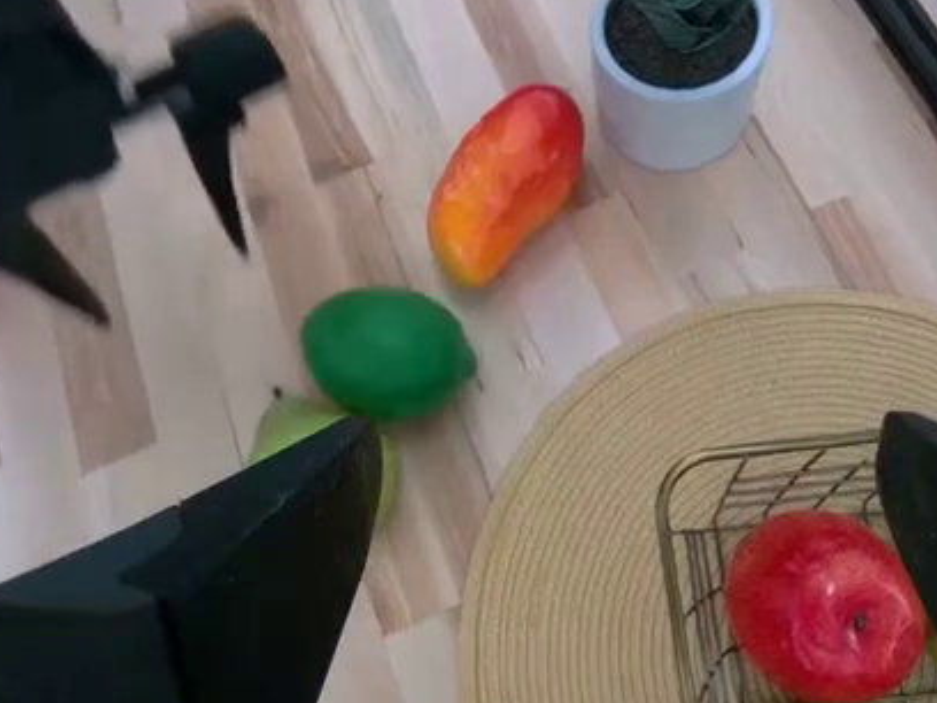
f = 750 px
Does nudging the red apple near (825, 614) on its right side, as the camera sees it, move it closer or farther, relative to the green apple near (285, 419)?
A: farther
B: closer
B
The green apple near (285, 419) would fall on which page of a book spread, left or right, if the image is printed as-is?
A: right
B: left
B
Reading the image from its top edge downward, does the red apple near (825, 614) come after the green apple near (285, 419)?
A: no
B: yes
B
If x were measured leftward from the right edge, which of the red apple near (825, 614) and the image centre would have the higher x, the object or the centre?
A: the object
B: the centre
B
